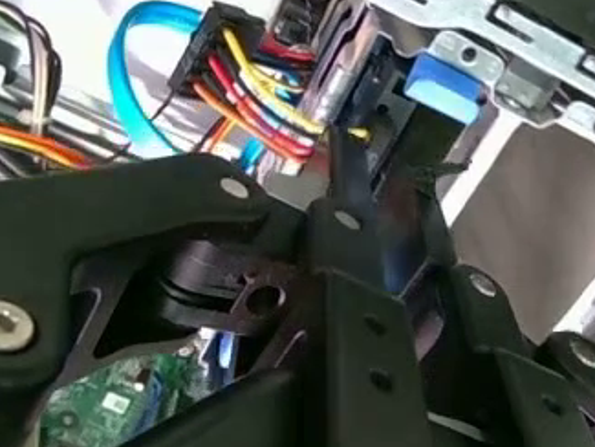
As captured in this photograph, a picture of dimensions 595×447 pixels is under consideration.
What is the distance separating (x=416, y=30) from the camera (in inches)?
6.41

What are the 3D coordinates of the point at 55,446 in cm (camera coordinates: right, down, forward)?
(-13.5, 12.5, 40.7)

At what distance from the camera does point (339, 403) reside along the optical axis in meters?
0.075

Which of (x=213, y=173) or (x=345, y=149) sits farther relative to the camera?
(x=345, y=149)

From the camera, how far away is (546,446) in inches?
3.25

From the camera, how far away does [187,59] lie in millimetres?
168

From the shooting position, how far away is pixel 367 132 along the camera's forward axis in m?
0.174

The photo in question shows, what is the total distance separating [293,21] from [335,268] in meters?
0.193

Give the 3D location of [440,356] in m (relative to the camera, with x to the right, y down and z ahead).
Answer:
(0.022, 0.021, 0.113)

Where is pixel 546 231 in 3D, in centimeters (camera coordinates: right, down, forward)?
(8.8, 0.3, 25.2)

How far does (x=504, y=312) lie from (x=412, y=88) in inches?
2.43

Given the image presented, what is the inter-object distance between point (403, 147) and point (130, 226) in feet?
0.319

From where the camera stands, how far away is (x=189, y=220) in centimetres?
9.9

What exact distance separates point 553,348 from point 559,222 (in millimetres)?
140

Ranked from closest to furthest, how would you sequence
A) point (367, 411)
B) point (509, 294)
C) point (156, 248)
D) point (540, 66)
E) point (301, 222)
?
1. point (367, 411)
2. point (156, 248)
3. point (301, 222)
4. point (540, 66)
5. point (509, 294)

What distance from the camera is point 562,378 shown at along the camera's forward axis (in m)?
0.100

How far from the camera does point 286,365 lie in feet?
0.313

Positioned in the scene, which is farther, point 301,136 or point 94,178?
point 301,136

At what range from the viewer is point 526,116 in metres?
0.165

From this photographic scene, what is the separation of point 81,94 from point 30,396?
0.285 m

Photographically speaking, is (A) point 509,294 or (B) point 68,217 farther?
(A) point 509,294

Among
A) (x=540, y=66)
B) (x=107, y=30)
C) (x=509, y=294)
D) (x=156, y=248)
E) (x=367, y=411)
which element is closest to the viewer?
(x=367, y=411)

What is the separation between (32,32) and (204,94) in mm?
127
